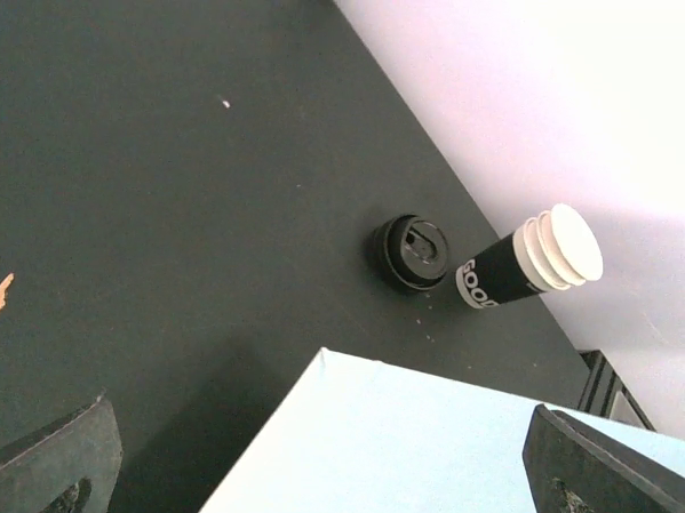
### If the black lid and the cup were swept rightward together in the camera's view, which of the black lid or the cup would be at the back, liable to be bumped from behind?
the black lid

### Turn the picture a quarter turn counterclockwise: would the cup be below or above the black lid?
above

